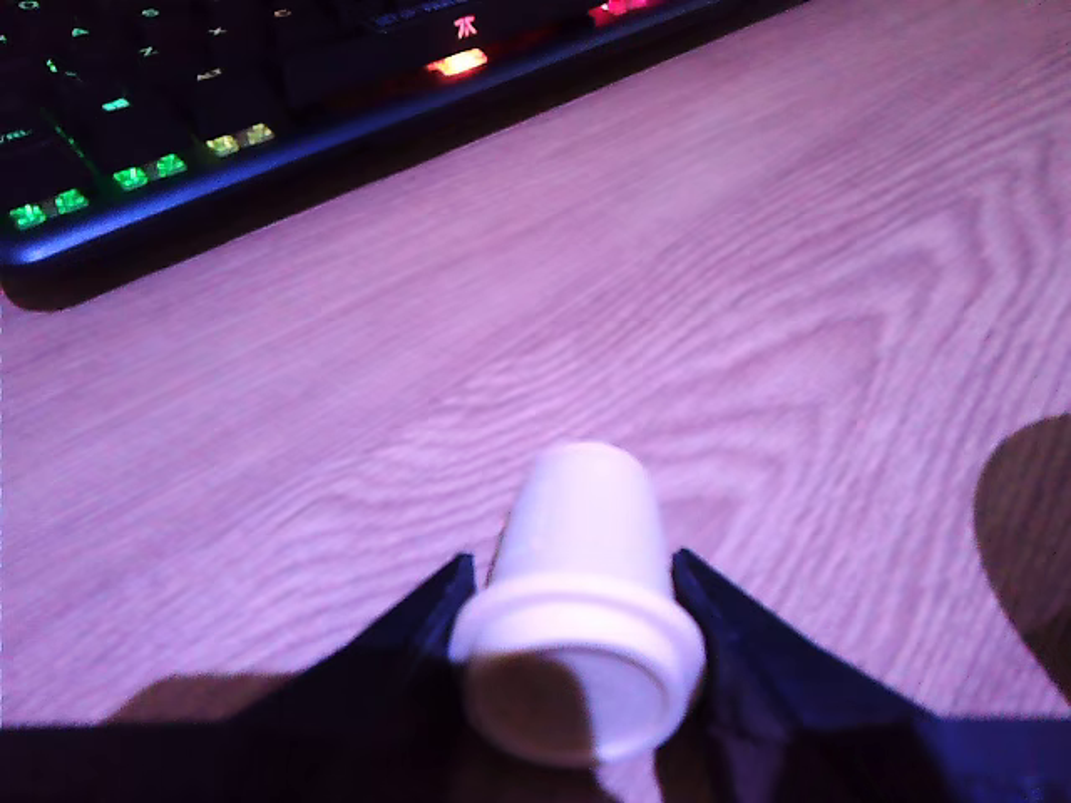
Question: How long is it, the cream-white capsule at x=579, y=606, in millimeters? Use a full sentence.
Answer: The estimate for the length of the cream-white capsule at x=579, y=606 is 45 mm.

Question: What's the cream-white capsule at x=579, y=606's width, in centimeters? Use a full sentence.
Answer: The cream-white capsule at x=579, y=606 is roughly 3.2 cm across.

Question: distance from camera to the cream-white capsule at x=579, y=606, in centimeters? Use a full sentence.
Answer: Along the camera's viewing axis, the cream-white capsule at x=579, y=606 is 9.4 cm out.

